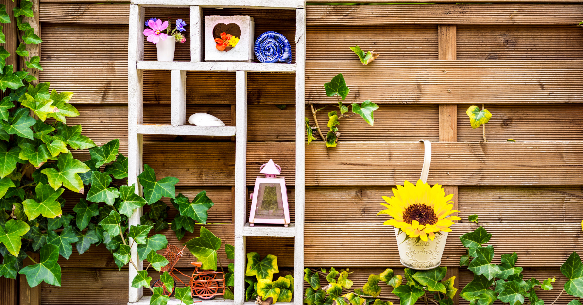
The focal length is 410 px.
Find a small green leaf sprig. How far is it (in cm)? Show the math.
Location: (334, 116)
Edge pixels: (308, 143), (350, 89)
Size in the image = √((350 - 308)² + (143 - 89)²) = 68 px
Actual size ≈ 16.7 cm
Depth = focal length · actual size / size in the image = 410 · 16.7 / 68 = 100.7 cm
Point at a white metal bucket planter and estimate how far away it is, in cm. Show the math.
Location: (421, 248)
Edge pixels: (419, 269), (427, 141)
Size in the image = √((427 - 419)² + (269 - 141)²) = 128 px
Actual size ≈ 29.2 cm
Depth = focal length · actual size / size in the image = 410 · 29.2 / 128 = 93.5 cm
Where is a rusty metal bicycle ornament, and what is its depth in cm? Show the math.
Location: (195, 281)
Edge pixels: (162, 255), (224, 293)
Size in the image = √((224 - 162)² + (293 - 255)²) = 73 px
Actual size ≈ 17.5 cm
Depth = focal length · actual size / size in the image = 410 · 17.5 / 73 = 98.3 cm
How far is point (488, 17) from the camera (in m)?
1.05
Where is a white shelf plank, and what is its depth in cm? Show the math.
Location: (216, 66)
Edge pixels: (137, 64), (294, 67)
Size in the image = √((294 - 137)² + (67 - 64)²) = 157 px
Actual size ≈ 35.8 cm
Depth = focal length · actual size / size in the image = 410 · 35.8 / 157 = 93.5 cm
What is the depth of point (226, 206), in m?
1.06
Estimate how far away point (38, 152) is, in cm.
92.4
